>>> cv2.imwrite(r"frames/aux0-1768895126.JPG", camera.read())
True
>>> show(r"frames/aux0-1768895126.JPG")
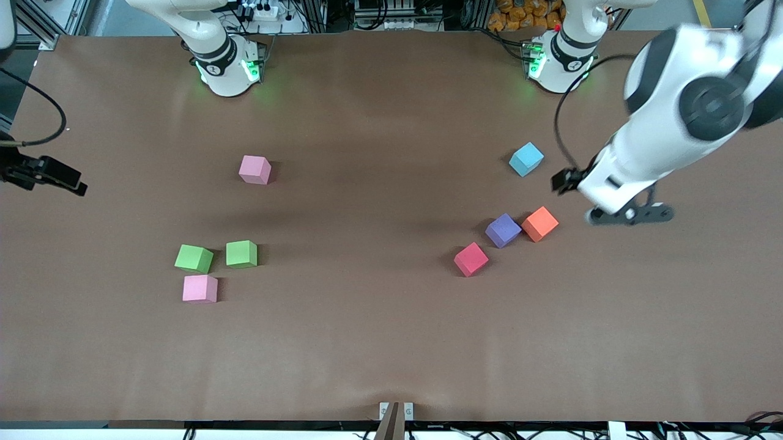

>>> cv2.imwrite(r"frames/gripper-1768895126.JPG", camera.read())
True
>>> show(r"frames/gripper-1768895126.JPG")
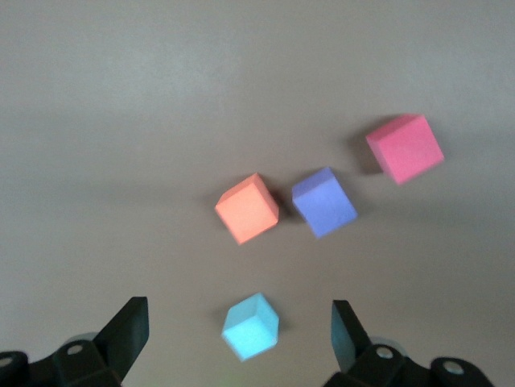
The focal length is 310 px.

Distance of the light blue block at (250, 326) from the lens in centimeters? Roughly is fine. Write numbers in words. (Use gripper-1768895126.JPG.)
Forty-six centimetres.
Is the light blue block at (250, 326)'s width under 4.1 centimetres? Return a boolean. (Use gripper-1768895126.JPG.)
False
